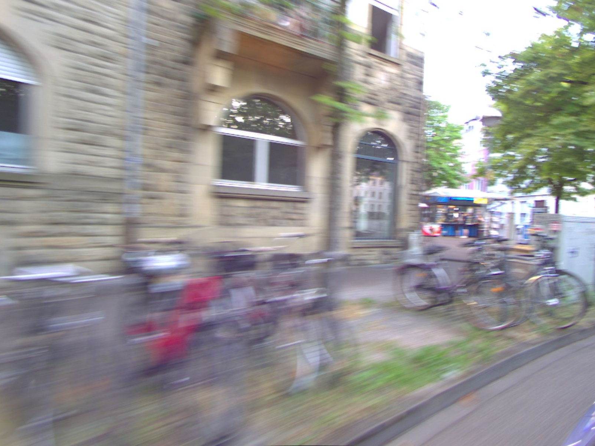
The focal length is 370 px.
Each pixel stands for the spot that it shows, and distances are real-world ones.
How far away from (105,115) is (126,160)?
2.53ft

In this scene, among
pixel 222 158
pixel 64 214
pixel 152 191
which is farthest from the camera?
pixel 222 158

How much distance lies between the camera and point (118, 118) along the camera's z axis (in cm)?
643

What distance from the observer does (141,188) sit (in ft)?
22.0

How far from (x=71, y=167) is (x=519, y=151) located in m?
16.9

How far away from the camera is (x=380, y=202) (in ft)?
42.9

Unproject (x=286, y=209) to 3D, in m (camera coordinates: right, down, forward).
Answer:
(-0.24, -0.30, 8.24)

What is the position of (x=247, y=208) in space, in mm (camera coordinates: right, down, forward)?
(-1038, -286, 7741)

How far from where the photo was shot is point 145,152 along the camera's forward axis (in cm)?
669

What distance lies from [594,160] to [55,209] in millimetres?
17327

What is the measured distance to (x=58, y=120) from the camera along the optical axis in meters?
5.81

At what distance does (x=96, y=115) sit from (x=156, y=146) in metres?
1.03

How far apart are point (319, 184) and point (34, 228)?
17.7 ft

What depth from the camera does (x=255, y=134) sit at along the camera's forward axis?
8074 millimetres

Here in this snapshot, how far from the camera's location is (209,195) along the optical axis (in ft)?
24.1

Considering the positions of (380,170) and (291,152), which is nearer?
(291,152)

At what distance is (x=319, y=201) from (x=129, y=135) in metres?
4.13

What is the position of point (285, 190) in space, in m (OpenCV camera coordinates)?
(-0.26, -0.68, 8.08)

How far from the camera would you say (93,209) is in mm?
6110

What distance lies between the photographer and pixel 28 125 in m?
5.79

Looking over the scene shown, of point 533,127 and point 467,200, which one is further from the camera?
point 467,200

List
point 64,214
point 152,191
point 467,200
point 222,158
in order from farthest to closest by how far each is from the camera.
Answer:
1. point 467,200
2. point 222,158
3. point 152,191
4. point 64,214

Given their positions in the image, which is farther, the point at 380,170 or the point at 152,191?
the point at 380,170
